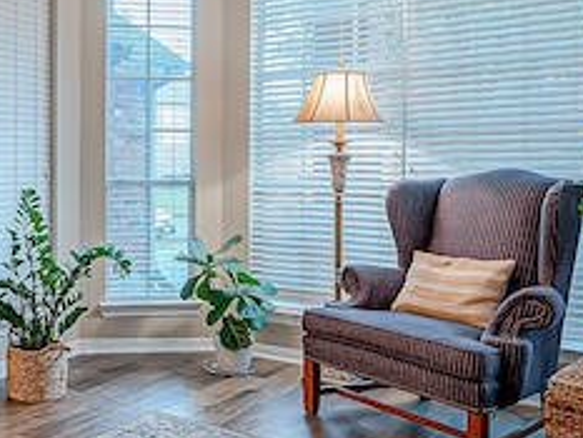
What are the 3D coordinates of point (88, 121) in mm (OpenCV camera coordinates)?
(-1195, -575, 4338)

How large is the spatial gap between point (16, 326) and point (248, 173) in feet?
5.53

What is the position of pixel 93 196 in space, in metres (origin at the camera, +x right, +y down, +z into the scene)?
(-1.17, -0.13, 4.37)

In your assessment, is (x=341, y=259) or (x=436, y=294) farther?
(x=341, y=259)

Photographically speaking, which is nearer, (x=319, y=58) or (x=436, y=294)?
(x=436, y=294)

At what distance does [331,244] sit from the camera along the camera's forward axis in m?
4.44

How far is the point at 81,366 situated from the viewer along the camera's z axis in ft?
13.6

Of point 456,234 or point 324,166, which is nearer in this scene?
point 456,234

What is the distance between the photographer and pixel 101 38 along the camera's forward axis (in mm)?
4317

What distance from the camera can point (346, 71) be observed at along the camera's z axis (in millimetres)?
3919

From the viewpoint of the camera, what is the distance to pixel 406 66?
4175mm

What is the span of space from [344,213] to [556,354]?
1.35 meters

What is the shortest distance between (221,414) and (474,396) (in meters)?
1.11

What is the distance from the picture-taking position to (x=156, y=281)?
4.57 m

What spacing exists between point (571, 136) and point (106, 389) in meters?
2.50

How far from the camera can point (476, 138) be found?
13.4ft

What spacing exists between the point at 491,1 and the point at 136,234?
7.48 feet

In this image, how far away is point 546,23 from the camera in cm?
390

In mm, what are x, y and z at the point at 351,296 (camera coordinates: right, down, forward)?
(241, 343, 3724)

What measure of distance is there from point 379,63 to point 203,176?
3.90 feet

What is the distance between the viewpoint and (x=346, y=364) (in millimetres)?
3390
